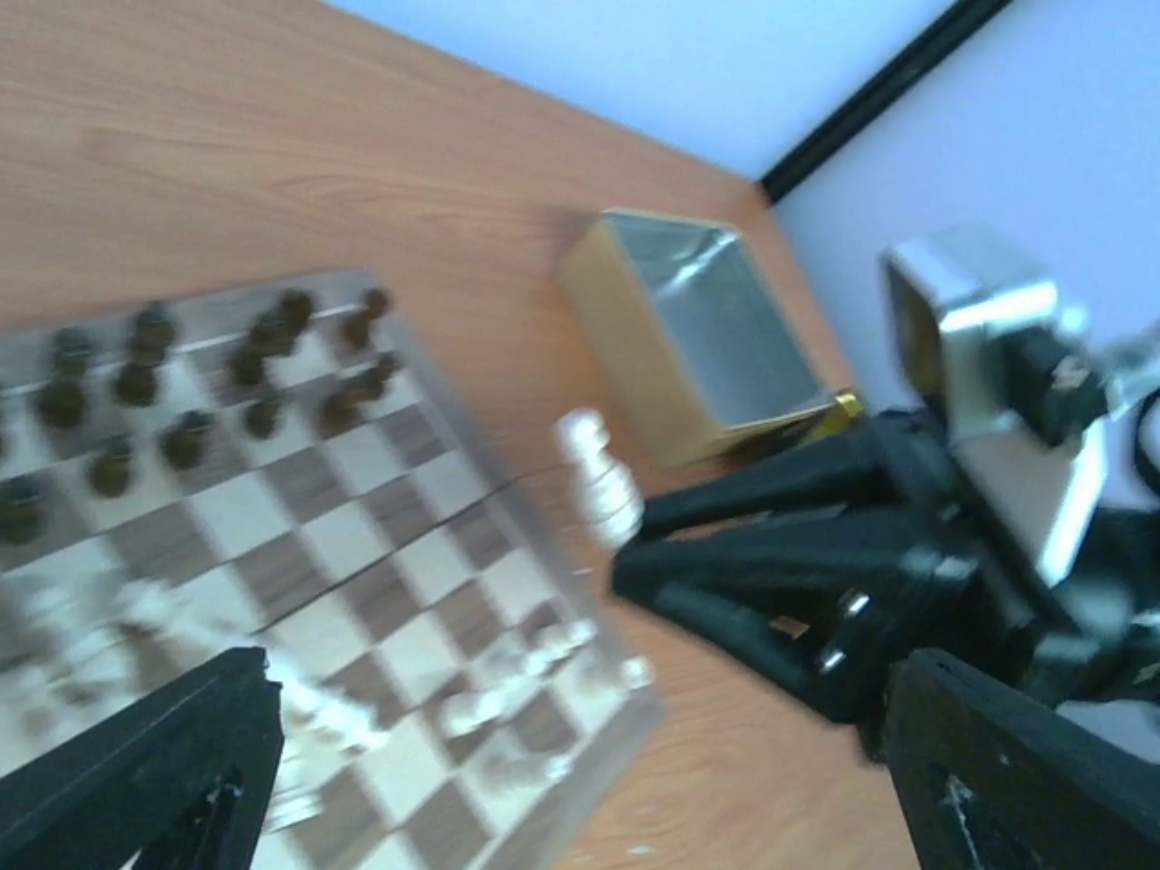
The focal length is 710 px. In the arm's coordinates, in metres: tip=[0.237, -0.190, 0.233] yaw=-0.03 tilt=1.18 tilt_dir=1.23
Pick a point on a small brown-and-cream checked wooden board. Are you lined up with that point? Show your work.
Small brown-and-cream checked wooden board: pixel (381, 544)
Spot straight below the gripper: (209, 847)
Error right in the picture ≈ 0.036 m
Error up in the picture ≈ 0.118 m
Picture right, in the arm's axes = (cos(yaw), sin(yaw)) = (cos(-0.03), sin(-0.03)) = (1.000, -0.030)
Picture up, in the arm's axes = (-sin(yaw), cos(yaw)) = (0.030, 1.000)
Move = error right × picture right + error up × picture up = 0.036 × (1.000, -0.030) + 0.118 × (0.030, 1.000) = (0.040, 0.117) m
Target = tip + move = (0.237, -0.190) + (0.040, 0.117) = (0.277, -0.073) m
Distance to move = √(0.040² + 0.117²) = 0.124 m
Lined up (within 0.02 m)? 0.124 ≥ 0.02, so no
